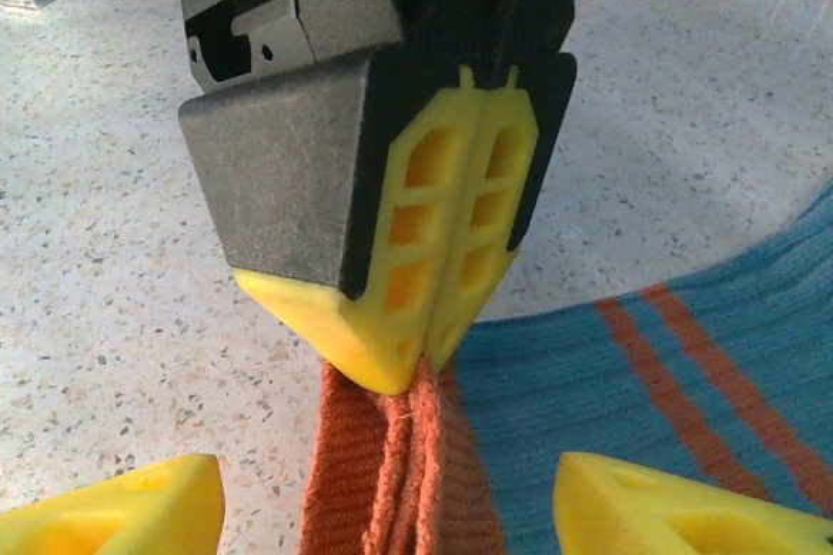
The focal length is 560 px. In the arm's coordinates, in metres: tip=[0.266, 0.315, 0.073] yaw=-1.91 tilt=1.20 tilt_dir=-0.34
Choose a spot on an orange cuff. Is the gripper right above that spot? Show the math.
Orange cuff: at (405, 527)
Going straight down, the gripper lands at: (386, 516)
Offset right in the image ≈ 0.004 m
Offset up in the image ≈ -0.002 m
Image right, in the arm's axes = (cos(yaw), sin(yaw)) = (cos(-1.91), sin(-1.91)) = (-0.333, -0.943)
Image up, in the arm's axes = (-sin(yaw), cos(yaw)) = (0.943, -0.333)
Move = offset right × image right + offset up × image up = 0.004 × (-0.333, -0.943) + (-0.002) × (0.943, -0.333) = (-0.003, -0.003) m
Goal = tip + move = (0.266, 0.315) + (-0.003, -0.003) = (0.263, 0.312) m
Length of the move = √((-0.003)² + (-0.003)²) = 0.004 m
Lined up (within 0.02 m)? 0.004 < 0.02, so yes
